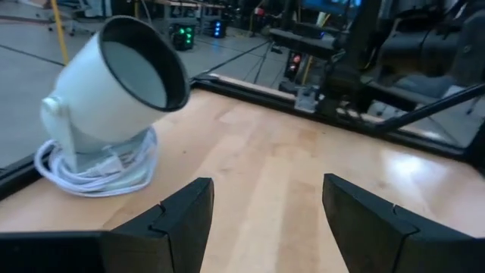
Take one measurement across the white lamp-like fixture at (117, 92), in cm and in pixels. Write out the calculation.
Actual size ≈ 20.9 cm
Edges: (71, 193), (149, 26)
Size in pixels = √((149 - 71)² + (193 - 26)²) = 184 px
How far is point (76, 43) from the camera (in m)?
3.346
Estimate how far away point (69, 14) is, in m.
3.987
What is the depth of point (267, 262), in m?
0.260
